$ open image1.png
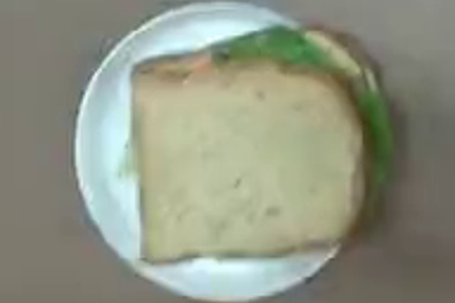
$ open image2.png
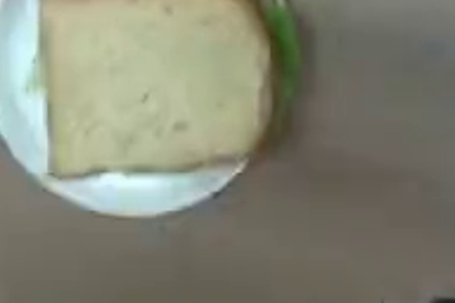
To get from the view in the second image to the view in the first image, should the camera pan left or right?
Left.
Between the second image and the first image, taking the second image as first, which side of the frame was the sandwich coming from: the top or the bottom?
The top.
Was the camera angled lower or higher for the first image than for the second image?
Higher.
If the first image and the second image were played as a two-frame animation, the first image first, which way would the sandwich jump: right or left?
Left.
